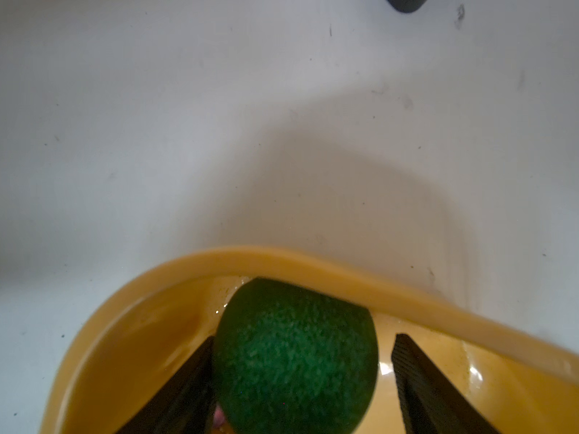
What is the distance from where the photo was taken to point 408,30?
0.354 ft

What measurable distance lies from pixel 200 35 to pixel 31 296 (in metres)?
0.149

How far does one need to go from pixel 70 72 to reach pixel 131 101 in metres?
0.033

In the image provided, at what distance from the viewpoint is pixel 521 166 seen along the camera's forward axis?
0.107 meters

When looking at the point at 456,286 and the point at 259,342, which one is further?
the point at 456,286

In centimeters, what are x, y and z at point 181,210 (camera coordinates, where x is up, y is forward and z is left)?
(0.3, 12.1, 5.2)

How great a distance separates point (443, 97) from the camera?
4.27 inches

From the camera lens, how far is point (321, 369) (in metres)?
0.076

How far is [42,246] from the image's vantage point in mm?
130

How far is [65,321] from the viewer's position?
132 millimetres

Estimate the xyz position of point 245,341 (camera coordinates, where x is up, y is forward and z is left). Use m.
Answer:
(-0.037, 0.079, 0.014)

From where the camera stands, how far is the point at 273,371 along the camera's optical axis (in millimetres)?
76

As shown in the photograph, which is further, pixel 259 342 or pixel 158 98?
pixel 158 98

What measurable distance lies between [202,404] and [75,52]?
0.520 feet

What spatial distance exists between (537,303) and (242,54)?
17.9cm

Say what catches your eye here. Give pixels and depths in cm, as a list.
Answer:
- green ornament (295,360): 7.6 cm

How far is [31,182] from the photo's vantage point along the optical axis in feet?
0.421
